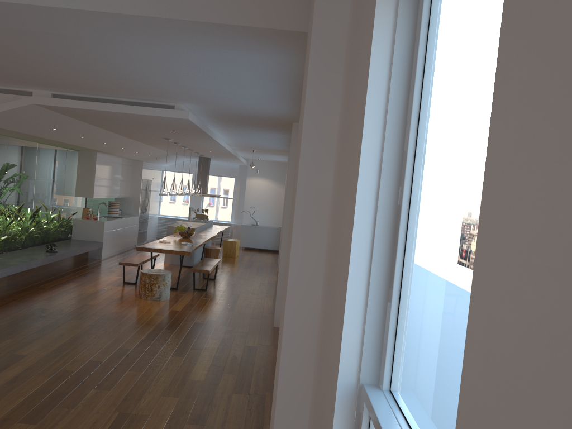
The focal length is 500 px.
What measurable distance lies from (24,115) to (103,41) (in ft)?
10.8

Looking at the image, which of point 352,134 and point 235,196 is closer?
point 352,134

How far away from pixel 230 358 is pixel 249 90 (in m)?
2.74

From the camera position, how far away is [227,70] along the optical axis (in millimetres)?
3947

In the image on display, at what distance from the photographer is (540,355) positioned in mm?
318

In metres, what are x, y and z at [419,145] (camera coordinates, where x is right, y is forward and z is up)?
(0.30, 1.10, 0.15)

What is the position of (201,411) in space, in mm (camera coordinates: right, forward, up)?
(-667, 3906, -1557)

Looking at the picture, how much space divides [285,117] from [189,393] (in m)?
3.40

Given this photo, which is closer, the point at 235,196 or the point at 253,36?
the point at 253,36

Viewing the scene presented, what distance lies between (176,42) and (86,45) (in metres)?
1.00

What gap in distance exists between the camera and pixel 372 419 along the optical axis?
1.05 metres

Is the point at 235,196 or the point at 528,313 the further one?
the point at 235,196

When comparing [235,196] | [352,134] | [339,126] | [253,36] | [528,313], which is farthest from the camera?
[235,196]

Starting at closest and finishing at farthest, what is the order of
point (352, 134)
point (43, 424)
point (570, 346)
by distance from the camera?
point (570, 346)
point (352, 134)
point (43, 424)

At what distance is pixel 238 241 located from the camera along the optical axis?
516 inches

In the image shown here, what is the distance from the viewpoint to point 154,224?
14812mm

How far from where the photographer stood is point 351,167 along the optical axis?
51.5 inches

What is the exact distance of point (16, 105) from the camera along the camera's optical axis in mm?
5694

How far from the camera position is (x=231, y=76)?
4151 millimetres

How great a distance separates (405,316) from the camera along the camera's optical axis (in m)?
1.08

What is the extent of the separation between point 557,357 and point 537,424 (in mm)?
50

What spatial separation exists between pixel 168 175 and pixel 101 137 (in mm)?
7210

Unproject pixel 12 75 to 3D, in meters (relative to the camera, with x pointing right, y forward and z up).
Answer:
(-2.78, 5.02, 1.41)
